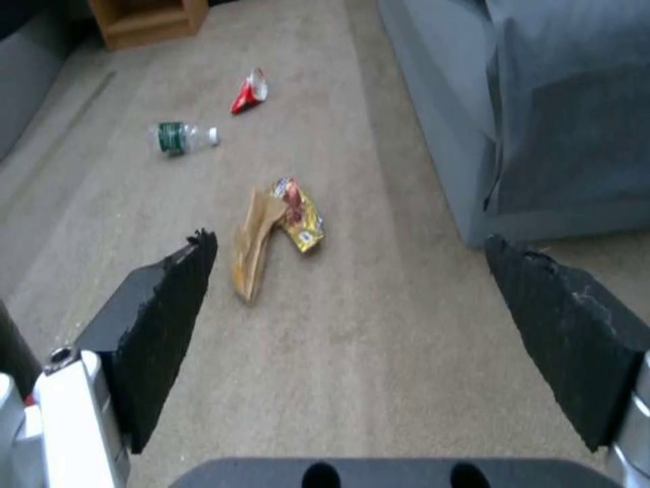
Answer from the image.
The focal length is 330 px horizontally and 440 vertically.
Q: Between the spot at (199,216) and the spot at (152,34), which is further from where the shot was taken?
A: spot at (152,34)
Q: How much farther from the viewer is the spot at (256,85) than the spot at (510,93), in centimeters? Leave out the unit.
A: 62.3
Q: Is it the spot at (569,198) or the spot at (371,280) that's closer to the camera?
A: spot at (569,198)
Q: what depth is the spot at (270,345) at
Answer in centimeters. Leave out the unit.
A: 52.3
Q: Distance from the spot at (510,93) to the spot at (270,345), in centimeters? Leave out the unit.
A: 41.5
